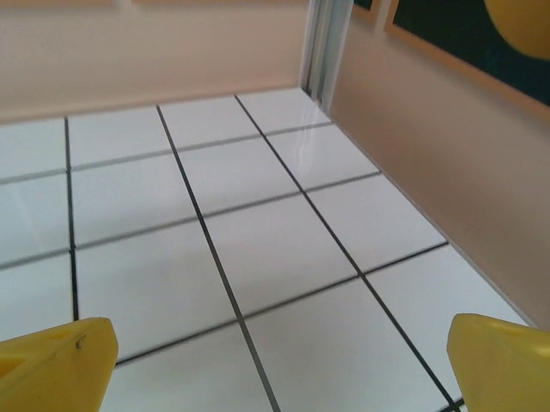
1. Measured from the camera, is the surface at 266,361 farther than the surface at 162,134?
no
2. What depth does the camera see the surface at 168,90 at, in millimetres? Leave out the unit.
428
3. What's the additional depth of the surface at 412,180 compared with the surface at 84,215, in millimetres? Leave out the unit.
104
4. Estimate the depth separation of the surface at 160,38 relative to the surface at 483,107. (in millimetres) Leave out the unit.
91
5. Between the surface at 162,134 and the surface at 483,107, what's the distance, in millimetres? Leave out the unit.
318
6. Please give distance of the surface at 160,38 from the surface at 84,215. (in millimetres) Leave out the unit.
236
